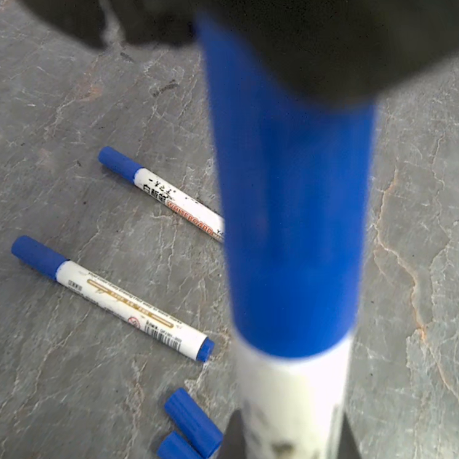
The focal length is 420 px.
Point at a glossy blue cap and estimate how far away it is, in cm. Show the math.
Location: (31, 251)
Endpoints: (13, 242), (58, 268)
Span in pixels = sqrt((58 - 13)^2 + (268 - 242)^2) = 52 px
Physical span: about 3.3 cm
Depth = focal length * physical span / span in pixels = 420 * 3.3 / 52 = 26.7 cm
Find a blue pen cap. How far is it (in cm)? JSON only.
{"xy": [186, 415], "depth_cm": 21.6}
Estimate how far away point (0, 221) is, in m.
0.276
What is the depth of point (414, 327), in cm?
27.4
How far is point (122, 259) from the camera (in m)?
0.272
